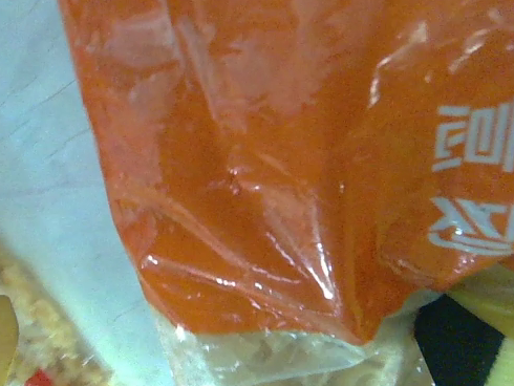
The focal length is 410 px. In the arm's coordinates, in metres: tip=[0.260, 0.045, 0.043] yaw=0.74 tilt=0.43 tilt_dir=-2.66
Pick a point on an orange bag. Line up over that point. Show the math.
Orange bag: pixel (323, 155)
Spot straight below the gripper: (218, 315)
Gap right in the image ≈ 0.019 m
Gap up in the image ≈ 0.038 m
Image right, in the arm's axes = (cos(yaw), sin(yaw)) = (cos(0.74), sin(0.74)) = (0.738, 0.674)
Image up, in the arm's axes = (-sin(yaw), cos(yaw)) = (-0.674, 0.738)
Move = gap right × image right + gap up × image up = 0.019 × (0.738, 0.674) + 0.038 × (-0.674, 0.738) = (-0.012, 0.041) m
Target = tip + move = (0.260, 0.045) + (-0.012, 0.041) = (0.248, 0.086) m
Length of the move = √((-0.012)² + 0.041²) = 0.043 m
Lined up to begin with (within 0.02 m)? 0.043 ≥ 0.02, so no
